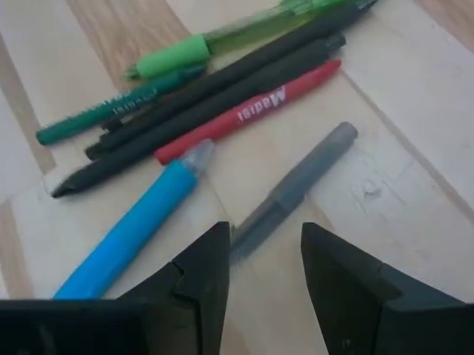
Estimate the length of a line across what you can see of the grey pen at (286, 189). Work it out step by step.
True size ≈ 1.2 cm
Opposite edges: (279, 182), (301, 203)
Apparent size = √((301 - 279)² + (203 - 182)²) = 30 px
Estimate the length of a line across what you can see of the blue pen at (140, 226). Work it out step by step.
True size ≈ 1.4 cm
Opposite edges: (125, 213), (151, 236)
Apparent size = √((151 - 125)² + (236 - 213)²) = 35 px
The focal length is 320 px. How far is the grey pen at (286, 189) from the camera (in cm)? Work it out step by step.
Distance = focal length · true size / apparent size = 320 · 1.2 / 30 = 12.8 cm
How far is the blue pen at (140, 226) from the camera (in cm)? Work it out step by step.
Distance = focal length · true size / apparent size = 320 · 1.4 / 35 = 12.8 cm
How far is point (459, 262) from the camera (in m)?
0.109
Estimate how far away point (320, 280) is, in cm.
8.7
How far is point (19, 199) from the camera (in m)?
0.153
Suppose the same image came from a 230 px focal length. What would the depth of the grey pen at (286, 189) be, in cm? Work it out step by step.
Distance = focal length · true size / apparent size = 230 · 1.2 / 30 = 9.2 cm
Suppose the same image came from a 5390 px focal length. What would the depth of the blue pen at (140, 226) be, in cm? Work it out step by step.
Distance = focal length · true size / apparent size = 5390 · 1.4 / 35 = 215.6 cm
